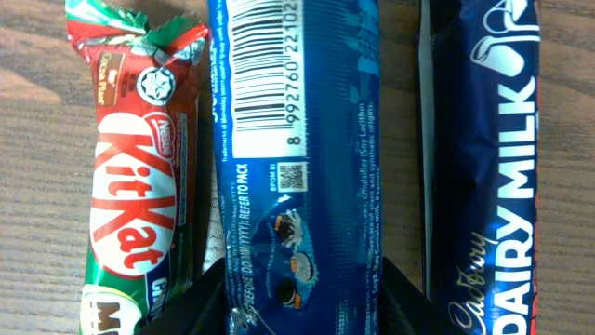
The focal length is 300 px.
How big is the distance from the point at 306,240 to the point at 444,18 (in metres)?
0.07

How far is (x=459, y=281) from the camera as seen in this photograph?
3.46 inches

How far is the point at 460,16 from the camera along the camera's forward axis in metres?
0.08

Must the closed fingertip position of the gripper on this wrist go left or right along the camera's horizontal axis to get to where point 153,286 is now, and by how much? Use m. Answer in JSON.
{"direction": "left", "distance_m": 0.037}

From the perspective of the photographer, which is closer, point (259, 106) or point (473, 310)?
point (259, 106)

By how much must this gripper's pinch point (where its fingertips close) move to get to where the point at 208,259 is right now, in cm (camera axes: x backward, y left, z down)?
(-0.9, 3.1, -0.2)

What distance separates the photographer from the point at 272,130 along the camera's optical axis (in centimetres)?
6.1

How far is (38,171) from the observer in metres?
0.10

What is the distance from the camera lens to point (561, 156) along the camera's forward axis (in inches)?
4.19

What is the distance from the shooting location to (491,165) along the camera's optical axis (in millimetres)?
80

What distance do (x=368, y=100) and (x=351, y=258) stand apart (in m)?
0.03

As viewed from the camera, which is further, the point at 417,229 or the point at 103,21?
the point at 417,229

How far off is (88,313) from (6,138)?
0.240ft

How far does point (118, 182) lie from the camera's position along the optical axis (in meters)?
0.07

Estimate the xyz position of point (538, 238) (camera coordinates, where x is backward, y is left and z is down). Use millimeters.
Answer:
(-108, -86, 25)

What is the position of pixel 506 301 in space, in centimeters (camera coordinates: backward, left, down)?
(-8.3, -5.7, 3.7)

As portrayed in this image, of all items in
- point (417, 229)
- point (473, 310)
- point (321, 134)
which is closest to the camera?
point (321, 134)

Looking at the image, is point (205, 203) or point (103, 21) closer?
point (103, 21)

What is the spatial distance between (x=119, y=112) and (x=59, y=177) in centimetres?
5.3

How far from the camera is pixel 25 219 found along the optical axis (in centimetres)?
10.3

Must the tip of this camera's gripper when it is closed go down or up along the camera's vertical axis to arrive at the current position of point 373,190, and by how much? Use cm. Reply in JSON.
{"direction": "up", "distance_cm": 2.9}

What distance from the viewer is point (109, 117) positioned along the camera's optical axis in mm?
72

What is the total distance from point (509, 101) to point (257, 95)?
0.214ft

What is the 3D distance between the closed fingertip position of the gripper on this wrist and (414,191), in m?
0.05

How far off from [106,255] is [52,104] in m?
0.07

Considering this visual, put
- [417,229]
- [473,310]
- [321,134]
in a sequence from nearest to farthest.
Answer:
[321,134], [473,310], [417,229]

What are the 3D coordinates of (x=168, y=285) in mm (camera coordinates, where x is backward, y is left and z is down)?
(-84, 37, 33)
